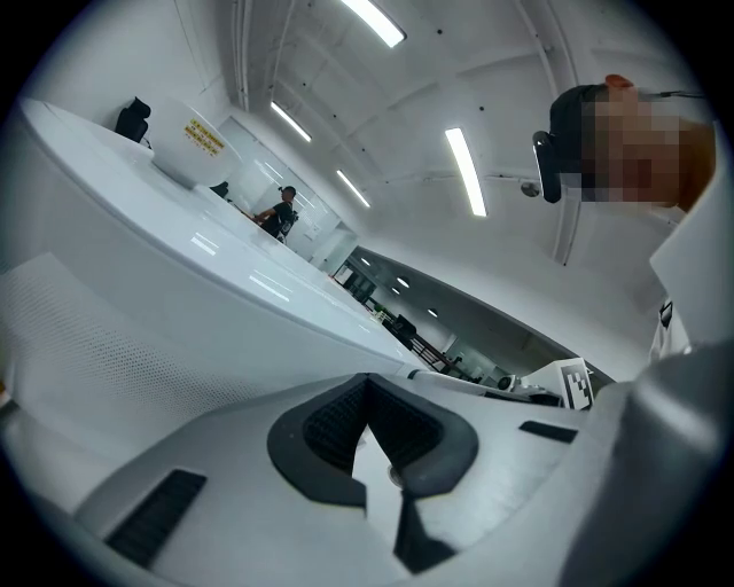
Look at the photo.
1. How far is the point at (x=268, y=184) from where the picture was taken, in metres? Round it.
3.8 metres, roughly.
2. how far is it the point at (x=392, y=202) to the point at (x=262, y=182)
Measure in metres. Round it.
The distance is about 3.7 metres.
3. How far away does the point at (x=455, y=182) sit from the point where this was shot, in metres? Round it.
Depth: 2.8 metres.
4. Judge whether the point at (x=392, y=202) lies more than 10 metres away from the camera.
no
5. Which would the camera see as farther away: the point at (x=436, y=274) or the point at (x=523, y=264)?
the point at (x=436, y=274)
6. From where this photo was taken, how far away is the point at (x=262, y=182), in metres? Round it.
Maybe 3.7 metres.
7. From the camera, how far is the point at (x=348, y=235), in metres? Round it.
About 5.4 metres from the camera.
